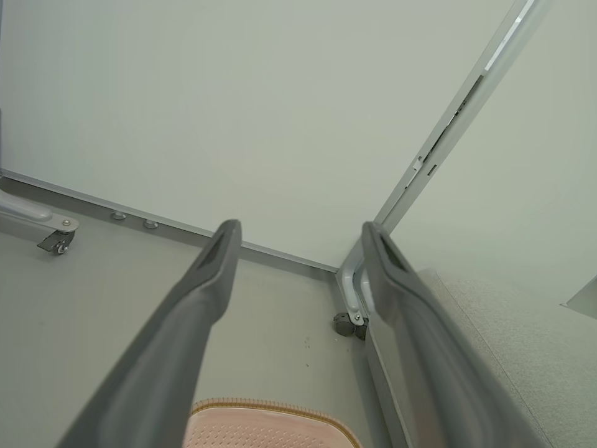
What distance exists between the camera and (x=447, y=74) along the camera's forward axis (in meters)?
0.703

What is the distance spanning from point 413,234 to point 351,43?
0.572 m

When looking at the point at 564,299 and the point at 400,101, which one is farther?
the point at 564,299

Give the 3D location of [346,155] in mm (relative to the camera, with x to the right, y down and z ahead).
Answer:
(123, -175, 779)

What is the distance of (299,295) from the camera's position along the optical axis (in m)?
0.916

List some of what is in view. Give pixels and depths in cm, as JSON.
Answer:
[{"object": "seat", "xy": [546, 361], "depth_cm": 49.7}]

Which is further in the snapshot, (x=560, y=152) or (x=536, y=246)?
(x=536, y=246)

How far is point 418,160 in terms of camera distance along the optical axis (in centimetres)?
82.1

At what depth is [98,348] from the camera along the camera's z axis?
1.821ft

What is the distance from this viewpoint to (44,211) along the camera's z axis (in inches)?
24.89

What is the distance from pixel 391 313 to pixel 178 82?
2.297ft

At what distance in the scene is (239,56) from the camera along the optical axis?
2.044ft

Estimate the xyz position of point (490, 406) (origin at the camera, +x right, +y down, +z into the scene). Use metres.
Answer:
(0.034, 0.032, 0.053)

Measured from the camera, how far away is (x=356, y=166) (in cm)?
80.1

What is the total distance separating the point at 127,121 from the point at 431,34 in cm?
69.9

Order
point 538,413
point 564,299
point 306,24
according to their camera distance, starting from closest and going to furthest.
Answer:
point 538,413 < point 306,24 < point 564,299

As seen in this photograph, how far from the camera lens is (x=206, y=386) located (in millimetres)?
586

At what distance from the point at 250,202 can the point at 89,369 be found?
19.41 inches
